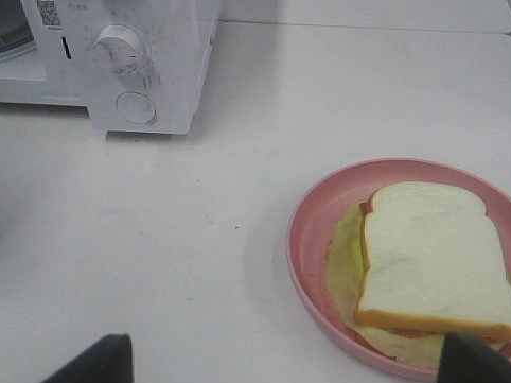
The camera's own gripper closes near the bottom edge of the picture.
Query: From where this photo was taken, how far away is the sandwich at (429, 271)?
(A) 0.175m
(B) 0.375m
Result: B
Query: how much to nudge the hand left or right for the sandwich at (429, 271)
(A) right: 0.106m
(B) left: 0.106m
Result: A
Query: what's the side-to-side gap from the fingers to the round pink plate at (309, 238)
(A) right: 0.025m
(B) left: 0.025m
Result: A
